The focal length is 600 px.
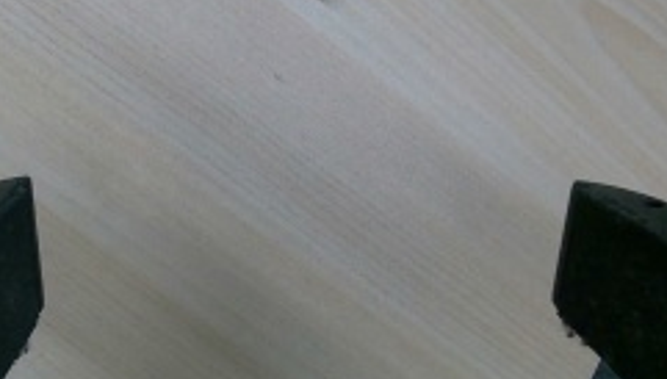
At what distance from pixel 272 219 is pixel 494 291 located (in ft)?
0.217

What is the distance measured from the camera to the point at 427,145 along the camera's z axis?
174 mm

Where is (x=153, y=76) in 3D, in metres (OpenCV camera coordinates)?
(-0.046, -0.029, 0.149)

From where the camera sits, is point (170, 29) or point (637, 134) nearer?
point (170, 29)

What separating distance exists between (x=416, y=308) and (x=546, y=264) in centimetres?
4.3

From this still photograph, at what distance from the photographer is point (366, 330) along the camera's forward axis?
162 millimetres

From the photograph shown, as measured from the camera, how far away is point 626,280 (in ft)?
0.283

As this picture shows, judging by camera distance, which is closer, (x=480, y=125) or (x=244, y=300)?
(x=244, y=300)

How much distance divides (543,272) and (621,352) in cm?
9.7

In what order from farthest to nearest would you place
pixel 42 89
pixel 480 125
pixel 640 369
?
pixel 480 125 > pixel 42 89 > pixel 640 369

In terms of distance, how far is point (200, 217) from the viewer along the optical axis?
15.0 centimetres

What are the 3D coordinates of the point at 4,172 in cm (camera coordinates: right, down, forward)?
(-7.9, -0.4, 13.5)

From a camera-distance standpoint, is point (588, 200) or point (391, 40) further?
point (391, 40)

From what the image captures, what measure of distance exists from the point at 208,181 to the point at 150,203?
0.052 feet

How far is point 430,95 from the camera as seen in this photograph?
0.176m

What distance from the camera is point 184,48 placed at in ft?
0.501

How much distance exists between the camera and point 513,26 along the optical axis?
0.189 meters

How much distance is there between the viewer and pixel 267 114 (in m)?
0.159

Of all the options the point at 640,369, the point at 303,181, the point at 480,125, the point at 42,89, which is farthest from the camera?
the point at 480,125

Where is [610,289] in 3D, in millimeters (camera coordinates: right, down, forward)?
(38, 14, 89)

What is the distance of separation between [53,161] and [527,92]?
0.136 metres

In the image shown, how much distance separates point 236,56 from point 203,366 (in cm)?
8.0

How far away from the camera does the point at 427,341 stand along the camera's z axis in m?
0.168
